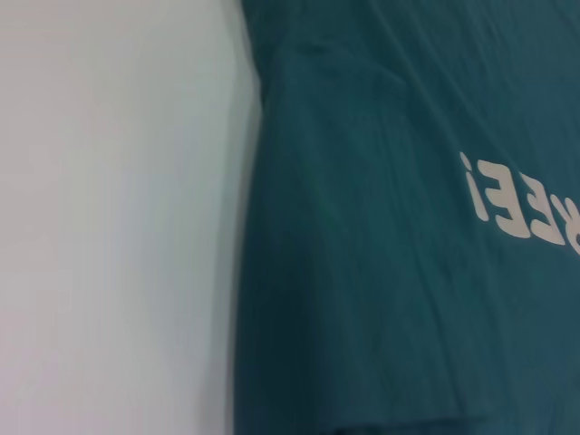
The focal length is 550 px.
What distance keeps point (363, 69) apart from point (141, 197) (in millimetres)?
164

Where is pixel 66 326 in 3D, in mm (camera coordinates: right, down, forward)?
(-66, 32, 169)

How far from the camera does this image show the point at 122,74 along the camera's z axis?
0.736 feet

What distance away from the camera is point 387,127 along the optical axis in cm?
30.1

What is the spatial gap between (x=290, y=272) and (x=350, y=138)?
0.091 meters

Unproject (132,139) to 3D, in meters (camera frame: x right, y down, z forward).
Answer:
(-0.058, -0.032, 0.213)

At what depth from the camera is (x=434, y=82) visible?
362mm

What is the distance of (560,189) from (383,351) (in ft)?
0.819

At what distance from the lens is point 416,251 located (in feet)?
0.885

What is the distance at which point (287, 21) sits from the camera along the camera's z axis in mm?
293

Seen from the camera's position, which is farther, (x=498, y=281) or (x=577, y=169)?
(x=577, y=169)

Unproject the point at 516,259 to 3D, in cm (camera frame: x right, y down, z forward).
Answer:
(13.5, 2.2, 32.4)

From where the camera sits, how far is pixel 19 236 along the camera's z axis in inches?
6.80

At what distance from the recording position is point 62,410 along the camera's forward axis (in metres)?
0.158

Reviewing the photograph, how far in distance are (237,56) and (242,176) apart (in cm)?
6.9

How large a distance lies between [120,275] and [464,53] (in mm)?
326

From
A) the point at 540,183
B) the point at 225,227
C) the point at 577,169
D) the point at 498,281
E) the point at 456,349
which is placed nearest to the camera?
the point at 225,227

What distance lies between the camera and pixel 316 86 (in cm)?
28.2

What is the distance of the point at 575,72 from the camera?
535 mm

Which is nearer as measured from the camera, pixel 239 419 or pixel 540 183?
pixel 239 419

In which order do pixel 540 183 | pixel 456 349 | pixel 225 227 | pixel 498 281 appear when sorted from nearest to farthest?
pixel 225 227 < pixel 456 349 < pixel 498 281 < pixel 540 183

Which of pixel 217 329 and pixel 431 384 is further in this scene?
pixel 431 384
